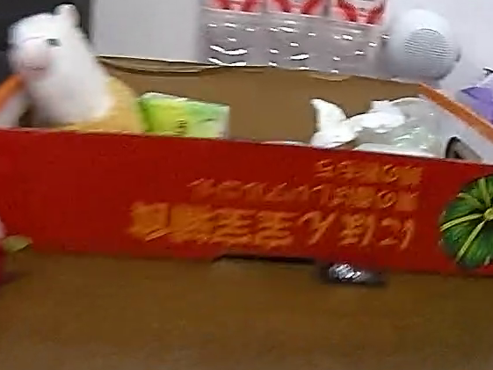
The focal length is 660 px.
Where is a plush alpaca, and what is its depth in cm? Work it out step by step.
Location: (73, 90)
Opposite edges: (31, 101), (101, 65)
Span in pixels = sqrt((101 - 31)^2 + (101 - 65)^2) = 79 px
Physical span: about 5.2 cm
Depth = focal length * physical span / span in pixels = 660 * 5.2 / 79 = 43.4 cm
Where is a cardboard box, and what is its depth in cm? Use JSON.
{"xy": [102, 193], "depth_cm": 32.8}
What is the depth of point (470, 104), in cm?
53.9
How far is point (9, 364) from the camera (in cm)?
25.9
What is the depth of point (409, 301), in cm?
32.5
